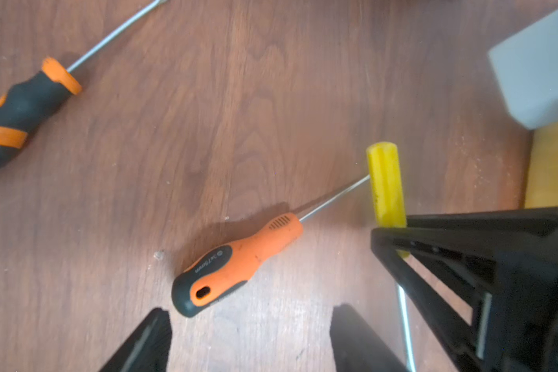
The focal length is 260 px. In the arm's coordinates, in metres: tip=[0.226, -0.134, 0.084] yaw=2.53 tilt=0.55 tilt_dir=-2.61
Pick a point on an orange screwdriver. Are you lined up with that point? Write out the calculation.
Orange screwdriver: at (224, 269)
Spot straight below the gripper: (231, 267)
Error right in the picture: about -0.004 m
Error up in the picture: about -0.001 m
Picture right, in the arm's axes = (cos(yaw), sin(yaw)) = (cos(2.53), sin(2.53)) = (-0.819, 0.574)
Picture up, in the arm's axes = (-sin(yaw), cos(yaw)) = (-0.574, -0.819)
Move = error right * picture right + error up * picture up = -0.004 * (-0.819, 0.574) + (-0.001) * (-0.574, -0.819) = (0.004, -0.001) m
New position = tip + move = (0.226, -0.134) + (0.004, -0.001) = (0.230, -0.135) m
Distance to move = sqrt(0.004^2 + (-0.001)^2) = 0.004 m
Lined up (within 0.02 m)? 0.004 < 0.02, so yes
